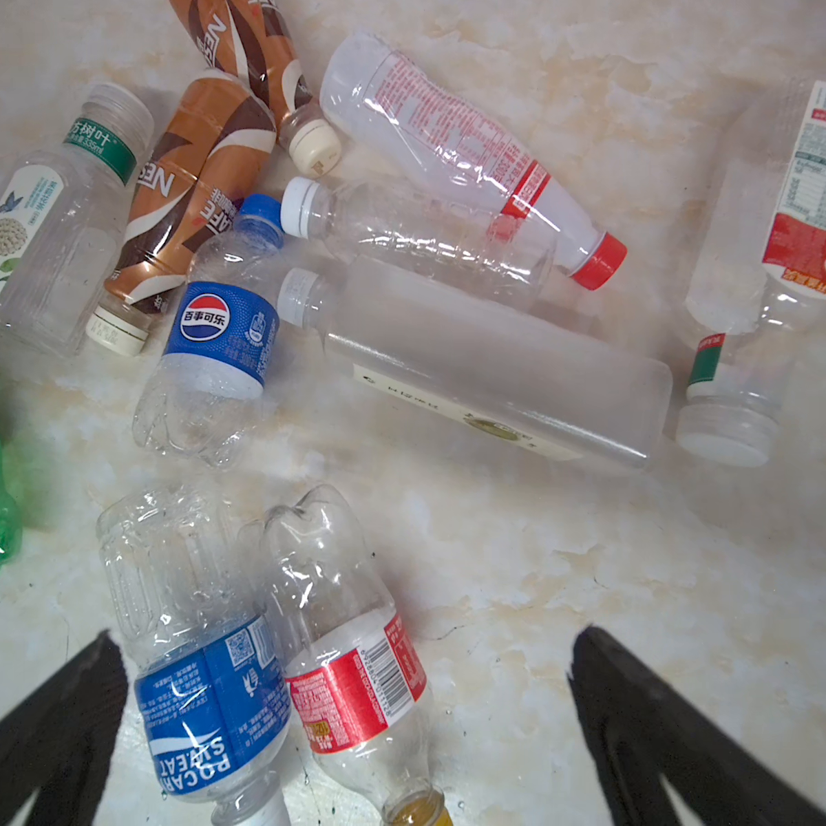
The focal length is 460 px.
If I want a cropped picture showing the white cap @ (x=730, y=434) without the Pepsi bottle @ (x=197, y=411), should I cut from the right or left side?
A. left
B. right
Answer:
A.
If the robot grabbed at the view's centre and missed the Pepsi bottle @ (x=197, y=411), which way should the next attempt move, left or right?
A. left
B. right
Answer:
A.
